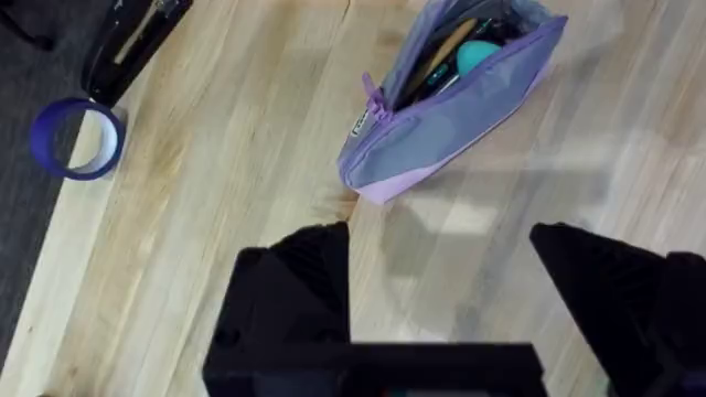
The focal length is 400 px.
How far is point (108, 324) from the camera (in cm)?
52.5
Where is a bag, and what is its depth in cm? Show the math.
Location: (408, 139)
Opposite edges: (401, 51), (490, 130)
Apparent size = √((490 - 401)² + (130 - 51)²) = 119 px
Real size ≈ 9.9 cm
Depth = focal length · real size / apparent size = 400 · 9.9 / 119 = 33.3 cm
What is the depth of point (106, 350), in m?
0.525
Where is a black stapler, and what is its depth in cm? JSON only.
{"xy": [140, 21], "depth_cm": 48.3}
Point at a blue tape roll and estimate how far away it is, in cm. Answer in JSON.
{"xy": [86, 172], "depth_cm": 49.4}
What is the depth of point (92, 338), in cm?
53.4
